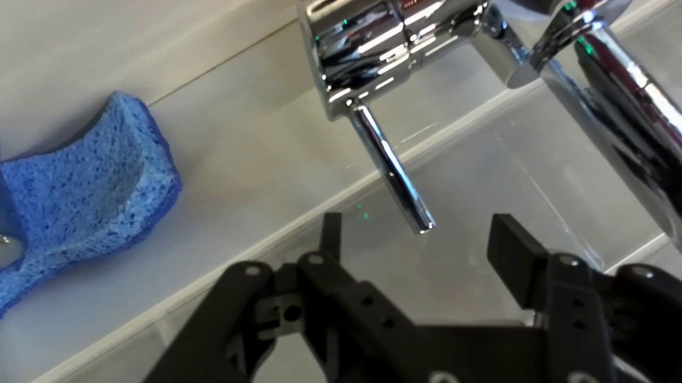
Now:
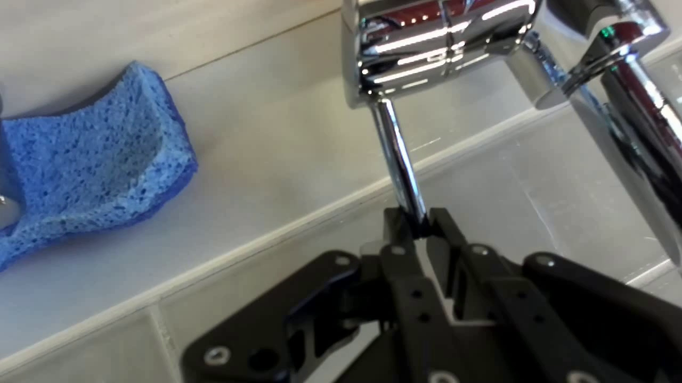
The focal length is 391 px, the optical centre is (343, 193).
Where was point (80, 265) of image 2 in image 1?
[90, 289]
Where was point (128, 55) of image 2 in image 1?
[107, 86]
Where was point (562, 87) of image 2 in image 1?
[530, 63]
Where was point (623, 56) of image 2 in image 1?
[588, 24]
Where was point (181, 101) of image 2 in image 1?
[166, 123]
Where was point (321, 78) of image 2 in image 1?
[298, 83]
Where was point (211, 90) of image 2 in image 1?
[194, 109]
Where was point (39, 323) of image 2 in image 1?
[59, 347]
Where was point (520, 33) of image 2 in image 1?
[477, 14]
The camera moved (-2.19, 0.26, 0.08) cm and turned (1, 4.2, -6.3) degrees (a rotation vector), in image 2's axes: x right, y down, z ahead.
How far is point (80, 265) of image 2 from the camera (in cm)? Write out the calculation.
Match in image 1: (90, 289)
Lens distortion: small
Corrected for the turn = (90, 289) rotated by (-1, -4.2, 6.3) degrees = (36, 270)
Parallax in x = 36 − 80 = -44 px
Pixels from centre = 36 − 343 = -307 px
Depth = (focal length × move right − pixels from centre × move ahead) / parallax = (391 × (-2.19) − (-307) × 0.08) / (-44) = (-856.29 − (-24.56)) / (-44) = -831.73 / (-44) = 18.9 cm
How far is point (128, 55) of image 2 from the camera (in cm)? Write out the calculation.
Match in image 1: (107, 86)
Lens distortion: small
Corrected for the turn = (107, 86) rotated by (-1, -4.2, 6.3) degrees = (81, 61)
Parallax in x = 81 − 128 = -47 px
Pixels from centre = 81 − 343 = -262 px
Depth = (focal length × move right − pixels from centre × move ahead) / parallax = (391 × (-2.19) − (-262) × 0.08) / (-47) = (-856.29 − (-20.96)) / (-47) = -835.33 / (-47) = 17.8 cm
